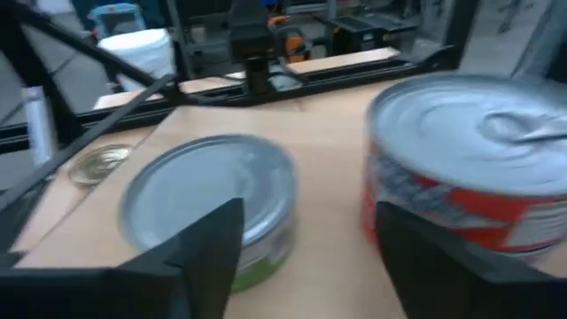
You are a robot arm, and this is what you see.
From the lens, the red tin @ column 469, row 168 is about 9.5 centimeters away.
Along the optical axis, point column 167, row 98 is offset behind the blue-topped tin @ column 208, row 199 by 39.8 centimeters.
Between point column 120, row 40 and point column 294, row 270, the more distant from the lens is point column 120, row 40.
